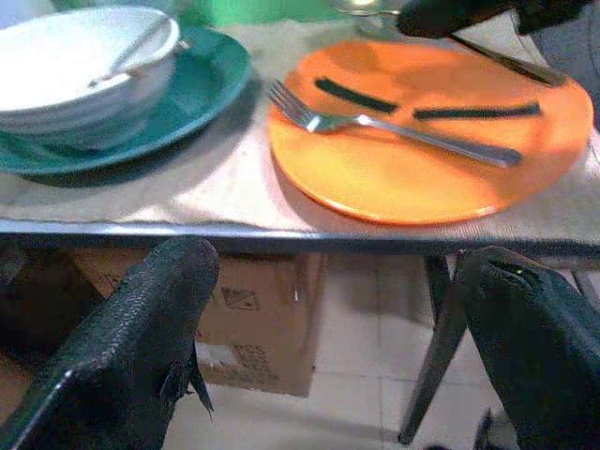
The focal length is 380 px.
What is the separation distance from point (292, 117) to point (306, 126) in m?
0.013

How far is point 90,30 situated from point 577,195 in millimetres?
372

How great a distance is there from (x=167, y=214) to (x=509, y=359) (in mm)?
217

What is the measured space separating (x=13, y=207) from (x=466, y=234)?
0.293 metres

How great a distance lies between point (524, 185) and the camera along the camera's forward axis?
23.3cm

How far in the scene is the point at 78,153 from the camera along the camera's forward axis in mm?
263

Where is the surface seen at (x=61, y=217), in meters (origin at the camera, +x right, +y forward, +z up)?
(-0.160, 0.250, 0.004)

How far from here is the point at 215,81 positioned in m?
0.322

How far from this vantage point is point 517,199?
22.6 centimetres

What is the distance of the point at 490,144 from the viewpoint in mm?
263

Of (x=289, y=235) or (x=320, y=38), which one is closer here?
(x=289, y=235)

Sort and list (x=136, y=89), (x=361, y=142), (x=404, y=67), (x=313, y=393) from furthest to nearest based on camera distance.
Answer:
(x=313, y=393)
(x=404, y=67)
(x=361, y=142)
(x=136, y=89)

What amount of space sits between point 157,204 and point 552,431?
9.40 inches

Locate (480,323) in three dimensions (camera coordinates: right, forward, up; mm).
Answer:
(41, 89, -23)

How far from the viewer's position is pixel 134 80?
0.720 feet

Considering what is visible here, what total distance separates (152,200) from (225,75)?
0.421ft

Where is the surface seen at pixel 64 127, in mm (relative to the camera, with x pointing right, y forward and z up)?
(-140, 222, 56)

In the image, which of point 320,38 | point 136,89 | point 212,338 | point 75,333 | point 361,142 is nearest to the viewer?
point 75,333

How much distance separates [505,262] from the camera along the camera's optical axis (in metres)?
0.083

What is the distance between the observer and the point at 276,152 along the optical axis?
26.0 centimetres

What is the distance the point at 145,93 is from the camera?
0.239 metres

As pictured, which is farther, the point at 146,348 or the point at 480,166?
the point at 480,166

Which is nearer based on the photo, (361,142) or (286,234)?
(286,234)
